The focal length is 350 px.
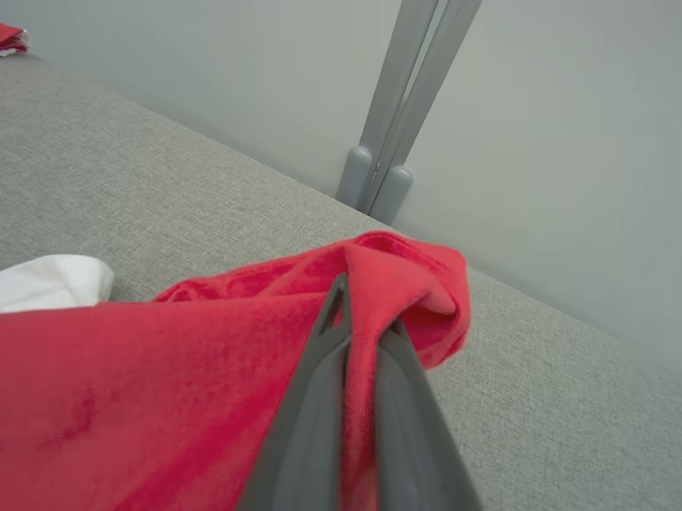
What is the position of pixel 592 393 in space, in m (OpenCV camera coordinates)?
(0.178, 0.098, 0.241)

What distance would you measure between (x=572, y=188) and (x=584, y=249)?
8.5 cm

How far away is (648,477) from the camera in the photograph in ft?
0.691

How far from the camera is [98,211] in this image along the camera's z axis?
21.5cm

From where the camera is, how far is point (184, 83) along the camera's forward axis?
49.2 cm

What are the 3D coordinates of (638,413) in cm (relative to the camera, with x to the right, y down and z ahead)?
(21.4, 11.4, 24.2)

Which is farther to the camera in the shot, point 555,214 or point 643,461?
point 555,214

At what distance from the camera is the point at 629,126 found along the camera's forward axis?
0.325m

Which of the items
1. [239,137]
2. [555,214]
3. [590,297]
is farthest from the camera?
[239,137]

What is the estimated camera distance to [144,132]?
0.920 feet

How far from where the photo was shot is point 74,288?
0.169m

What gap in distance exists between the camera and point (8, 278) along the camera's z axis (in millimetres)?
169

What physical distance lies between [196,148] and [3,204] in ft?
0.431

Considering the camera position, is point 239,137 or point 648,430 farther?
point 239,137

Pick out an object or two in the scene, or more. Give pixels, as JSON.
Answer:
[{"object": "garment", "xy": [104, 383]}]

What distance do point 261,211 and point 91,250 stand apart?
0.108m

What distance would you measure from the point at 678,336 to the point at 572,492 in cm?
41.1

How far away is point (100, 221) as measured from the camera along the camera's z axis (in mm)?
211
